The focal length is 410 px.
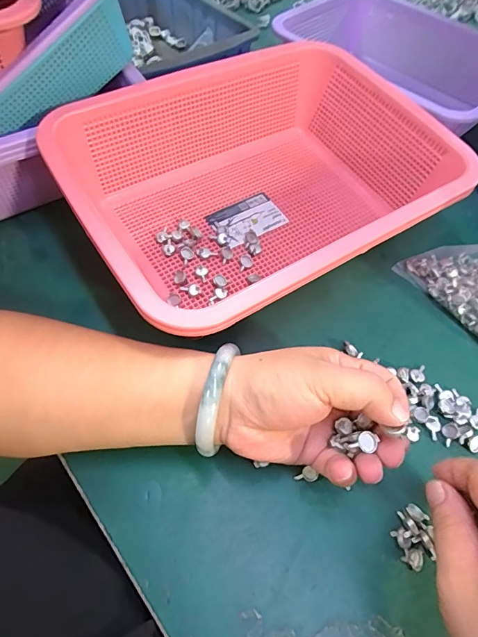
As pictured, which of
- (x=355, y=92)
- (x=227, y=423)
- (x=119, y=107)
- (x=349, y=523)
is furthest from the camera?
(x=355, y=92)

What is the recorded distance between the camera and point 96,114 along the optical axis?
1.058ft

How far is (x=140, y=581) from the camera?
0.234m

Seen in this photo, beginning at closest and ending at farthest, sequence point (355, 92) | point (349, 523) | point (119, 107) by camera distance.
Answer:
point (349, 523) < point (119, 107) < point (355, 92)

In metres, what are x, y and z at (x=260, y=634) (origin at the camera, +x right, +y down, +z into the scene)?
(0.012, 0.176, 0.225)

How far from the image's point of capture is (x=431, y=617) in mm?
234

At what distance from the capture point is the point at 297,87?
0.421m

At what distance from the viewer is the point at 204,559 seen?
0.243 meters

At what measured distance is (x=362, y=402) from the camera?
0.691 ft

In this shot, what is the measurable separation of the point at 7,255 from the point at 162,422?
241 millimetres

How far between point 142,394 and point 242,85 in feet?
1.012

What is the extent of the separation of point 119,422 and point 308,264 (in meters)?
0.151

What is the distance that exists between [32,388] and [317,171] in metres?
0.339

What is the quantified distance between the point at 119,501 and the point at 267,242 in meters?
0.240

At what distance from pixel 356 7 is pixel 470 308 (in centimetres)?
45.4

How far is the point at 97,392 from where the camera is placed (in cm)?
23.1

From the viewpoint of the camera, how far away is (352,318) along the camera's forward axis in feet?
1.133

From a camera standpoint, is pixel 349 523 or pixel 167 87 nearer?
pixel 349 523

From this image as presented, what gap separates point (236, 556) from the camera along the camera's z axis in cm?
24.5

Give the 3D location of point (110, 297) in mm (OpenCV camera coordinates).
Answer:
(-108, -17, 339)

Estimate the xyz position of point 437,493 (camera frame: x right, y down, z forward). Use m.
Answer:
(0.107, 0.094, 0.220)

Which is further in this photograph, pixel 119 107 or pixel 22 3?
pixel 119 107
